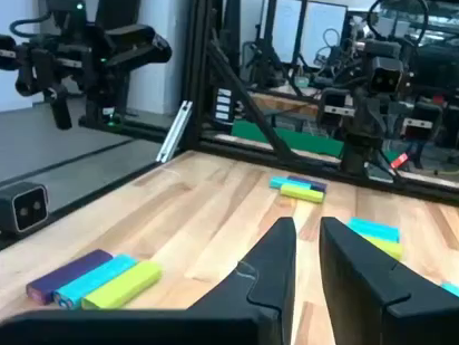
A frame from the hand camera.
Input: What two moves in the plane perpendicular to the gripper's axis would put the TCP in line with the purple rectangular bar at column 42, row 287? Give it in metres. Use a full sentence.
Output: In the end effector's frame, pointing the fingers straight at the purple rectangular bar at column 42, row 287 calls for a shift of 0.220m to the left and 0.148m down.
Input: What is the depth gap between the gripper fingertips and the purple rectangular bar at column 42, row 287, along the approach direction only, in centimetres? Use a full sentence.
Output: Along the gripper's pointing direction, the purple rectangular bar at column 42, row 287 lies ahead of the fingertips by 16.5cm.
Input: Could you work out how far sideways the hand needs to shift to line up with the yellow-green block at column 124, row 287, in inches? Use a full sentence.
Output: The left-right offset of the yellow-green block at column 124, row 287 with respect to the end effector is 6.2in to the left.
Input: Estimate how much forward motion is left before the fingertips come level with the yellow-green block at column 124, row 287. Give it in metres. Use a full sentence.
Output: Looking down the gripper's axis, the fingertips are behind the yellow-green block at column 124, row 287 by 0.182m.
